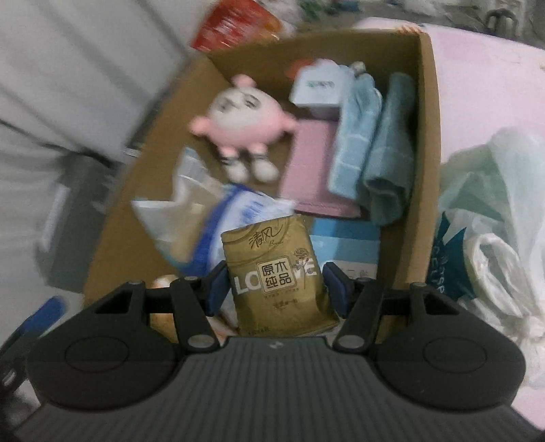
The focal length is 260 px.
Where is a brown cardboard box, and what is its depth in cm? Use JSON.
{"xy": [125, 255], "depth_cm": 25.2}
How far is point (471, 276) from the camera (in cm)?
12.7
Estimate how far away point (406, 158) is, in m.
0.207
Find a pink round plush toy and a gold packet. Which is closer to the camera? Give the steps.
Pink round plush toy: pixel (245, 117), depth: about 29.3 cm
Gold packet: pixel (281, 296), depth: about 11.0 cm
Compare the depths: 11.0 < 29.3
Closer: gold packet
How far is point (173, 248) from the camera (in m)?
0.282
